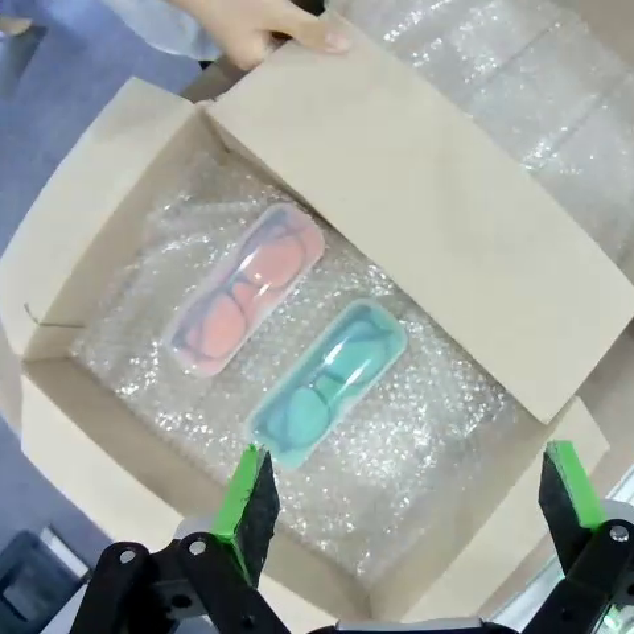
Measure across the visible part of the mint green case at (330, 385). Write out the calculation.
Physical size: about 6.1 cm
Edge pixels: (301, 358), (353, 406)
Apparent size = sqrt((353 - 301)^2 + (406 - 358)^2) = 71 px
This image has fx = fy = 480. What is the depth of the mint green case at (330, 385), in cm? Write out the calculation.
Distance from the camera = focal length * physical size / apparent size = 480 * 6.1 / 71 = 41.2 cm
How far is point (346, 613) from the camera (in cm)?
33.6
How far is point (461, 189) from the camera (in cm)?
33.1
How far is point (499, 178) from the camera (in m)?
0.33
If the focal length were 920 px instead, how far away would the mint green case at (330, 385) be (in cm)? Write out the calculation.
Distance from the camera = focal length * physical size / apparent size = 920 * 6.1 / 71 = 79.0 cm
